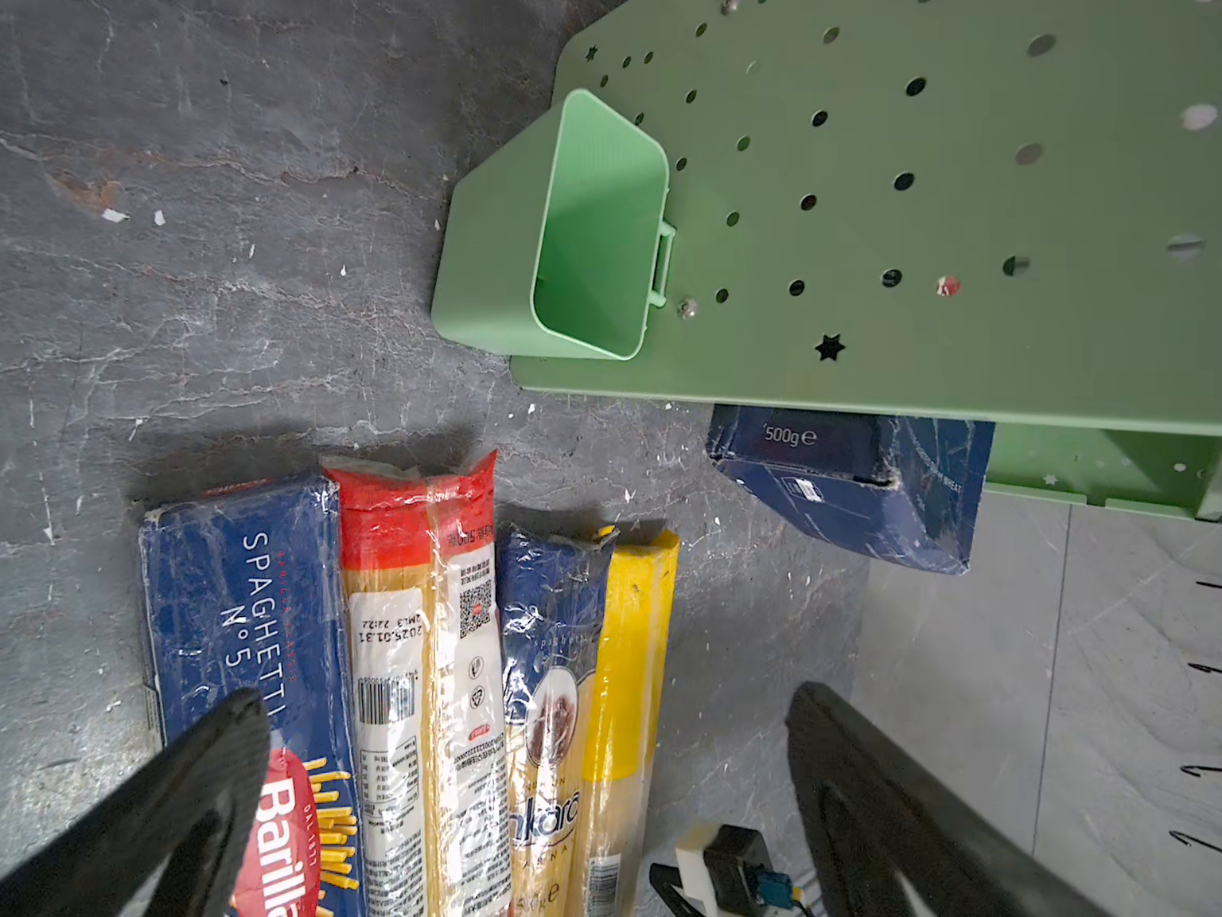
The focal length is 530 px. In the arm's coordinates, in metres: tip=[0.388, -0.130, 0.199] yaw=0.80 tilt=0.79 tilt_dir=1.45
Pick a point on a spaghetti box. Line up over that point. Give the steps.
Spaghetti box: pixel (873, 482)
Where the gripper would land: (285, 547)
Error right in the image ≈ 0.148 m
Error up in the image ≈ 0.028 m
Image right, in the arm's axes = (cos(yaw), sin(yaw)) = (cos(0.80), sin(0.80)) = (0.697, 0.717)
Image up, in the arm's axes = (-sin(yaw), cos(yaw)) = (-0.717, 0.697)
Move = error right × image right + error up × image up = 0.148 × (0.697, 0.717) + 0.028 × (-0.717, 0.697) = (0.083, 0.126) m
Goal = tip + move = (0.388, -0.130) + (0.083, 0.126) = (0.471, -0.004) m
Distance to move = √(0.083² + 0.126²) = 0.151 m
Lined up already (within 0.02 m)? 0.151 ≥ 0.02, so no
